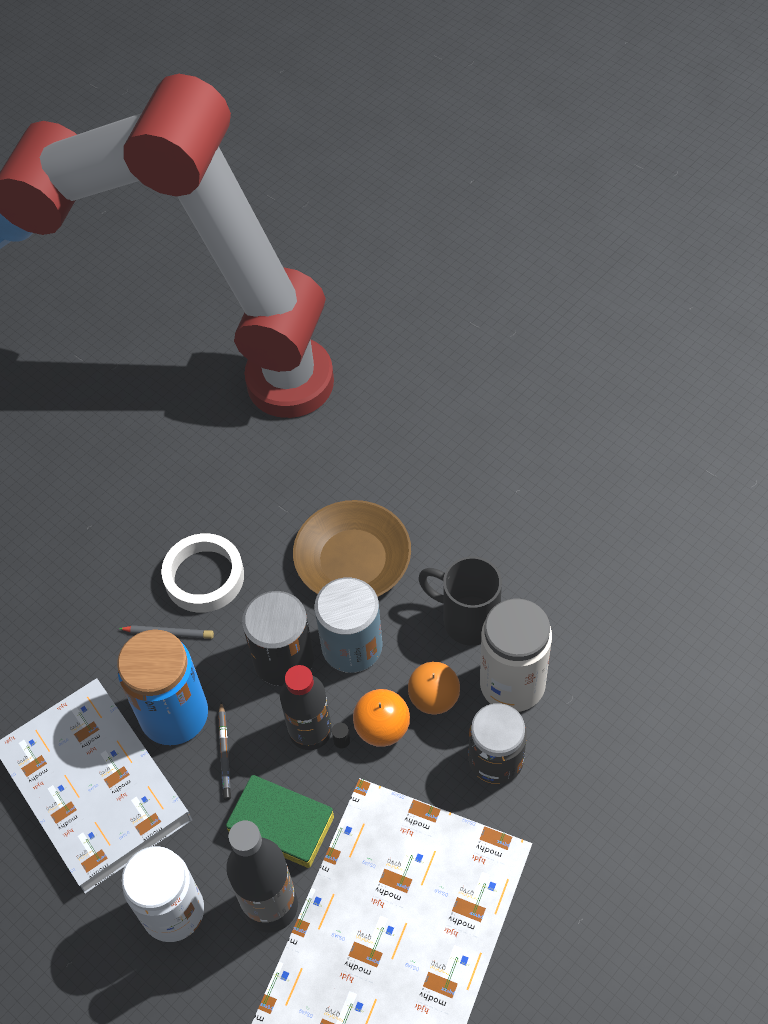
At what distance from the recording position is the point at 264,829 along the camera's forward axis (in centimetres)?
155.9

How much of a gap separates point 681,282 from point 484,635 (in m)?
0.702

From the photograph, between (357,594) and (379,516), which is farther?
(379,516)

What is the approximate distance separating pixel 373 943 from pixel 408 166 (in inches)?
45.93

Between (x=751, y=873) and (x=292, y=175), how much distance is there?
121.1 cm

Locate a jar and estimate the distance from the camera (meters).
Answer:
(497,743), 1.528 meters

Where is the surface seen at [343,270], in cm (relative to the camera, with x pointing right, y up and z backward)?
(-5.8, 34.9, -202.3)

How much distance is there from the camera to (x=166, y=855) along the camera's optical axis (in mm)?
1445

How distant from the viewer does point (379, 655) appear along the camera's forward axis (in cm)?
169.0

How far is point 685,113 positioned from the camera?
7.096 ft

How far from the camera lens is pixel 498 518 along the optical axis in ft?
5.877

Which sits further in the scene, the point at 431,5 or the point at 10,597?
the point at 431,5

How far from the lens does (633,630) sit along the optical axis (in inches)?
66.91

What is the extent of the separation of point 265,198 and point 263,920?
3.600ft

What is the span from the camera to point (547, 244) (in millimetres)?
2033

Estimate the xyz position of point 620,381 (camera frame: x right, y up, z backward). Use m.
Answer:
(0.320, 0.177, -1.898)

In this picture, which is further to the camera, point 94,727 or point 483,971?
point 94,727

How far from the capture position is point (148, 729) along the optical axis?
161.3 centimetres
